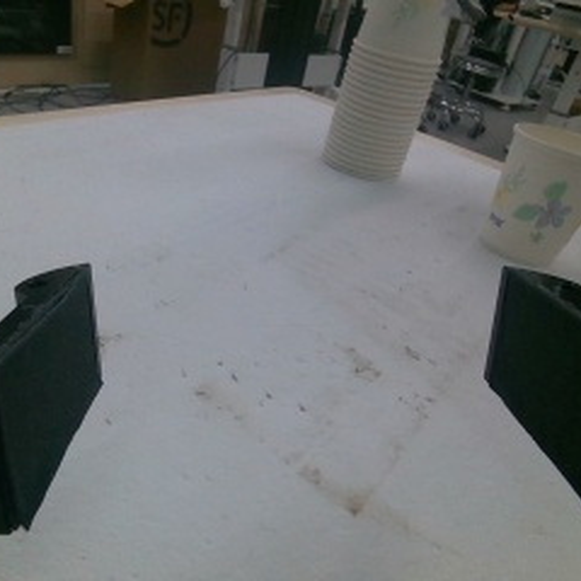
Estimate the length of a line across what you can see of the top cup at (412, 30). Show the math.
Real size ≈ 6.1 cm
Endpoints: (361, 30), (444, 30)
Size in pixels = 444 - 361 = 83 px
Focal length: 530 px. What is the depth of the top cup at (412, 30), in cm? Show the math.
Distance from the camera = focal length · real size / size in pixels = 530 · 6.1 / 83 = 39.0 cm
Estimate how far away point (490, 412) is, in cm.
22.8
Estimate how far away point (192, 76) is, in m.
2.59
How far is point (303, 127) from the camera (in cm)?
54.9
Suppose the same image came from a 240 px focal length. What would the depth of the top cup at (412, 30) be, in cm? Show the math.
Distance from the camera = focal length · real size / size in pixels = 240 · 6.1 / 83 = 17.6 cm
